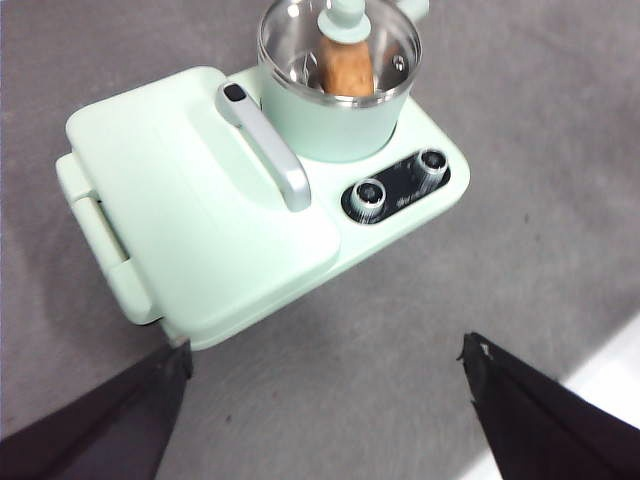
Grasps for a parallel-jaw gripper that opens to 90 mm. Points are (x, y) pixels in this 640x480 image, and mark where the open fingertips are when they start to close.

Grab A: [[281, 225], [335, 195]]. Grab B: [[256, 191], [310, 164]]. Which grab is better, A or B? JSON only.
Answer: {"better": "B", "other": "slips"}

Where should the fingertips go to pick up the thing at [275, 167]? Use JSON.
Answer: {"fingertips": [[233, 156], [282, 131]]}

